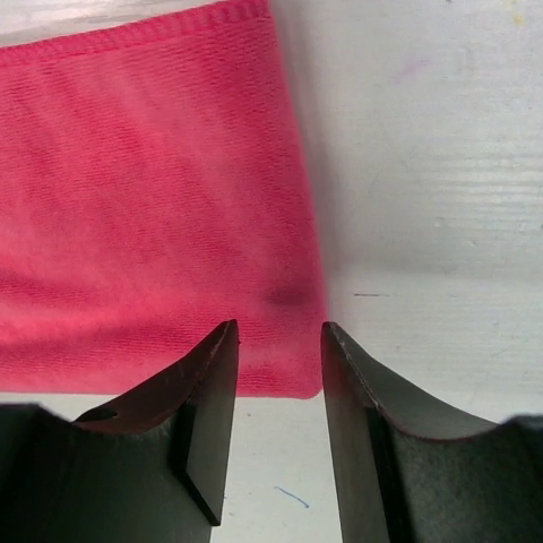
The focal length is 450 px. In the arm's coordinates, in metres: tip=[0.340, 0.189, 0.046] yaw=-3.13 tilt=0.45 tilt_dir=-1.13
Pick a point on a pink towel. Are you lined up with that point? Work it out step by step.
Pink towel: pixel (111, 203)
Spot straight below the gripper: (291, 296)
Error right in the image ≈ -0.067 m
Error up in the image ≈ 0.035 m
Image right, in the arm's axes = (cos(yaw), sin(yaw)) = (cos(-3.13), sin(-3.13)) = (-1.000, -0.012)
Image up, in the arm's axes = (-sin(yaw), cos(yaw)) = (0.012, -1.000)
Move = error right × image right + error up × image up = -0.067 × (-1.000, -0.012) + 0.035 × (0.012, -1.000) = (0.067, -0.034) m
Goal = tip + move = (0.340, 0.189) + (0.067, -0.034) = (0.407, 0.155) m
Distance to move = √(0.067² + (-0.034)²) = 0.075 m
Lined up (within 0.02 m)? 0.075 ≥ 0.02, so no
